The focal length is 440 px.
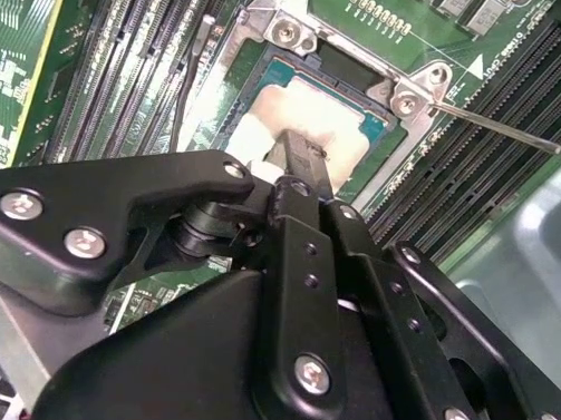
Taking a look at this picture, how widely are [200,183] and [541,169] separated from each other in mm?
135

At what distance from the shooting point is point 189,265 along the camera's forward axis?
10.8 cm

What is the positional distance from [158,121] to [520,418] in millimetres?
132

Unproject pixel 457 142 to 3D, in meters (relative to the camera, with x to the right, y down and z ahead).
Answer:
(0.063, -0.024, 0.157)

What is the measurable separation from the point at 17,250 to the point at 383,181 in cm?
13.3

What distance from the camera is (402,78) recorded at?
0.470ft

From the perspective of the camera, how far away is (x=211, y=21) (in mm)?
135

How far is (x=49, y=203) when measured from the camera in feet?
0.230

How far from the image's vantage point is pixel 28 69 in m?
0.144

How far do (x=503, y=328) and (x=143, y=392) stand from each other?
5.79 inches

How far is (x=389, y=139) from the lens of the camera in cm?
16.0

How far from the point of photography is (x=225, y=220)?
0.108 metres

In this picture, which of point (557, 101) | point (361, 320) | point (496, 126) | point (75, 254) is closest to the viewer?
point (75, 254)

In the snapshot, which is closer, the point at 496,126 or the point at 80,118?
the point at 496,126

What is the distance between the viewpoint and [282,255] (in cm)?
8.5

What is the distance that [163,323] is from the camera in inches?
2.64

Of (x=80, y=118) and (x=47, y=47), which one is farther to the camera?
(x=80, y=118)

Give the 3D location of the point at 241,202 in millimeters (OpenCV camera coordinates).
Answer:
(-10, -2, 112)

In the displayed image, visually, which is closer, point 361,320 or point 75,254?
point 75,254

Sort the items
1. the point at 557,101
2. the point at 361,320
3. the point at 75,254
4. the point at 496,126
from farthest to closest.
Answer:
the point at 557,101 → the point at 496,126 → the point at 361,320 → the point at 75,254

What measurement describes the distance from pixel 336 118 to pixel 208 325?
9.7cm

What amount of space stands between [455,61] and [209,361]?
0.414 feet

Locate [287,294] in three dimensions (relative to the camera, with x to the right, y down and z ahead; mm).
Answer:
(1, 14, 75)
